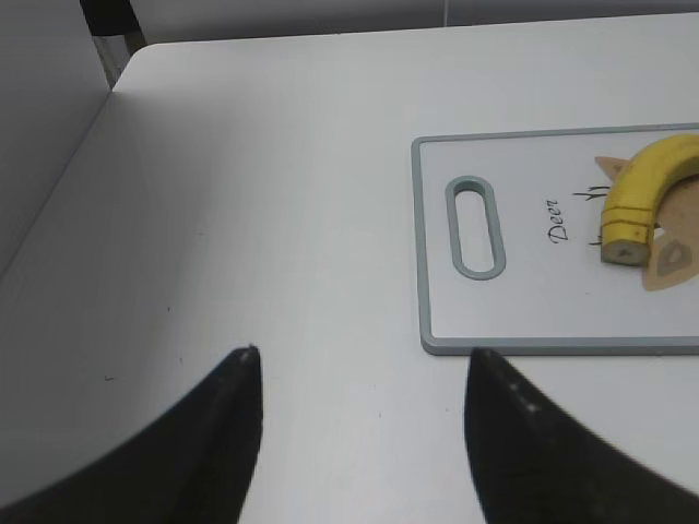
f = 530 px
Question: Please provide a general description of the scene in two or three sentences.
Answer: A white tabletop fills most of the view, with a grey-edged white board lying on its right side. The board has an elongated handle slot and a printed animal design, and a yellow banana rests on it. Two dark, blurred gripper fingers are visible at the bottom of the photo.

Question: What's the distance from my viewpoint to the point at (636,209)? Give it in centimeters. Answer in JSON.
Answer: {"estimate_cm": 39.6}

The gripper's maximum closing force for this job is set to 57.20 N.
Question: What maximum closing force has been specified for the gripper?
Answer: The specified maximum closing force is 57.20 N.

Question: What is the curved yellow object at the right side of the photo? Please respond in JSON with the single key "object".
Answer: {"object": "banana"}

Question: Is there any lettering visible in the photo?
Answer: Yes, there is.

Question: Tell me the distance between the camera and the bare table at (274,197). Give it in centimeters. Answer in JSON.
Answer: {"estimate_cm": 49.0}

